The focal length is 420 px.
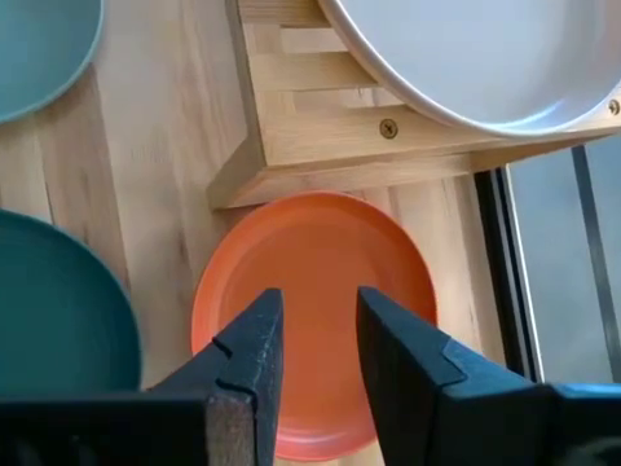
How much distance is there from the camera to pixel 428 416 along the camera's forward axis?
67 mm

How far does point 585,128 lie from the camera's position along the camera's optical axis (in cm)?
22.5

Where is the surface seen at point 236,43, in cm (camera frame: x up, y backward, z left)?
(7.7, -16.9, 3.1)

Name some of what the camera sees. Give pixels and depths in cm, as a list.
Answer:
- terracotta plate (313,311): 33.3 cm

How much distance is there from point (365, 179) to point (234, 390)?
12.65 inches

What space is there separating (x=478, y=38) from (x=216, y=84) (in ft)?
0.655

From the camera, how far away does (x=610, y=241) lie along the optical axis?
1.719 metres

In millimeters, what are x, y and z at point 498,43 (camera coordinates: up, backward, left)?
(90, -203, -88)

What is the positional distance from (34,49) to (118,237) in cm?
14.3

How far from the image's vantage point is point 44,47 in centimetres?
28.1

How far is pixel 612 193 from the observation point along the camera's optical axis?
1.742 meters

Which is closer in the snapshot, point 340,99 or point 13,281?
point 340,99

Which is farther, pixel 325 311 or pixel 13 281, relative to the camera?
pixel 325 311

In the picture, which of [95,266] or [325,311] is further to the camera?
[325,311]

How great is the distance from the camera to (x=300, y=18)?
17.0 cm

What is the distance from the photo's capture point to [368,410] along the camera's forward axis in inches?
13.13

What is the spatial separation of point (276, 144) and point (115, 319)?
182 millimetres

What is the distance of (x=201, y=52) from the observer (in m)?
0.323
